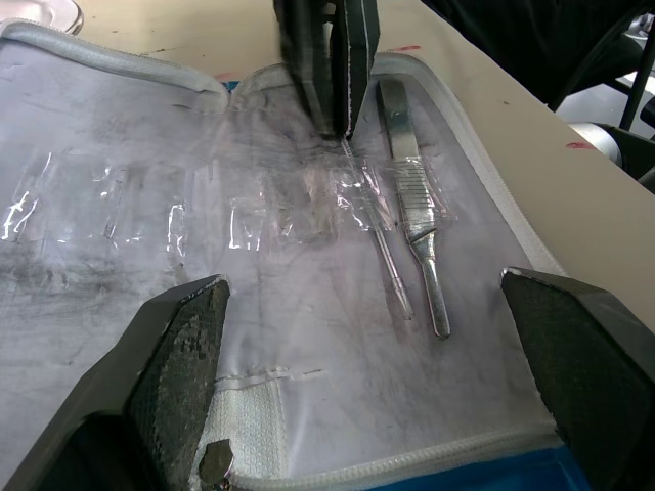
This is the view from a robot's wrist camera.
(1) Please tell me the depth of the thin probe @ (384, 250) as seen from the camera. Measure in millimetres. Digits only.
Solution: 112
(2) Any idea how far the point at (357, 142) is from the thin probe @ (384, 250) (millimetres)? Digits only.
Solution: 47
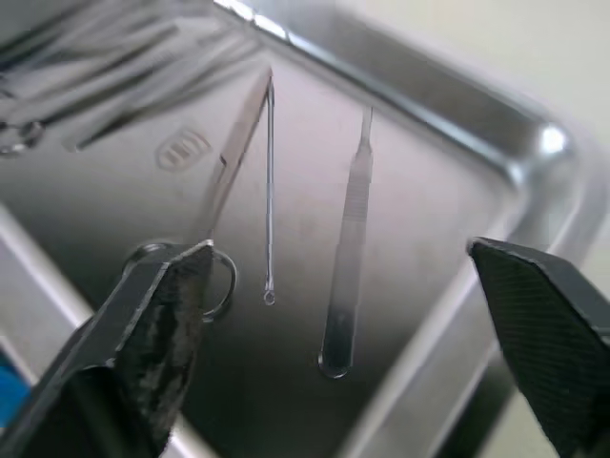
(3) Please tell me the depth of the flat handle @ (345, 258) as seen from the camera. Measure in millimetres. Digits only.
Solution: 142
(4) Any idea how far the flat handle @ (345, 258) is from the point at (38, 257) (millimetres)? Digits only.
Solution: 113
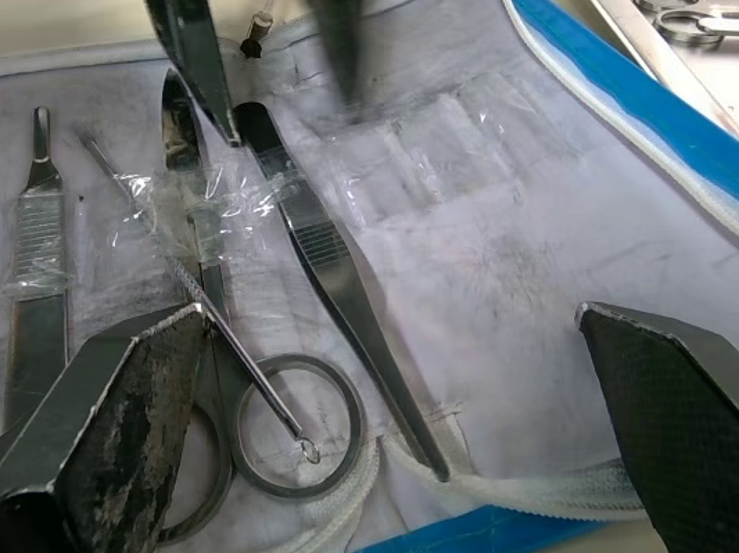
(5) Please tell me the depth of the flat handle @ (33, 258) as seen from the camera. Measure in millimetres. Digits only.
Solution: 117
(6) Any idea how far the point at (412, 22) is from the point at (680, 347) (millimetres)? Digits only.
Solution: 130
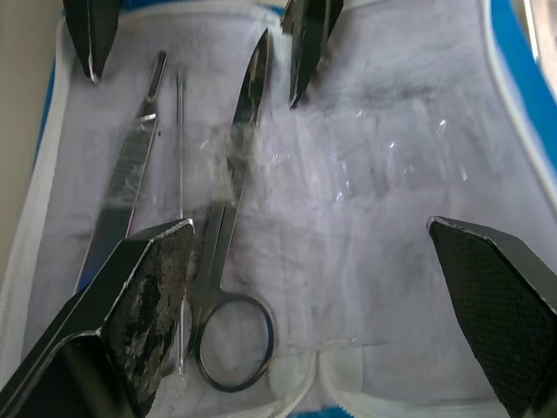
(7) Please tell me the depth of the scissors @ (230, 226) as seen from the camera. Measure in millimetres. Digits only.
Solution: 115
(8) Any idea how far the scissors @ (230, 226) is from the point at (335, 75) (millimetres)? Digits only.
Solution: 75
